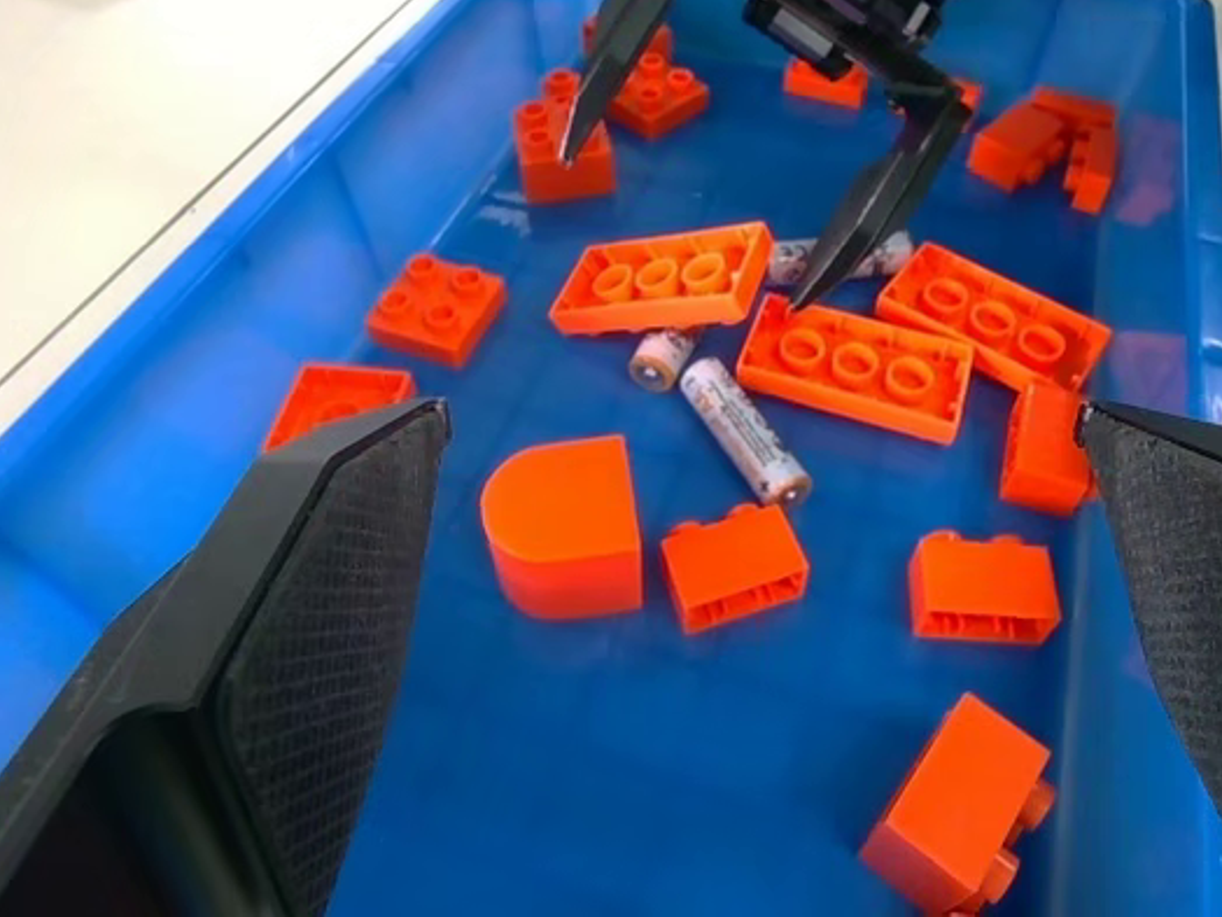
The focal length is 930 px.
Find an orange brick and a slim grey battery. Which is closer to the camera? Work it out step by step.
Orange brick: pixel (439, 309), depth ≈ 25.1 cm
Slim grey battery: pixel (745, 437), depth ≈ 22.7 cm
Compare the depths: 22.7 < 25.1
Closer: slim grey battery
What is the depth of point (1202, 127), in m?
0.24
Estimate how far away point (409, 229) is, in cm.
26.9
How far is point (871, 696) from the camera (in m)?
0.20
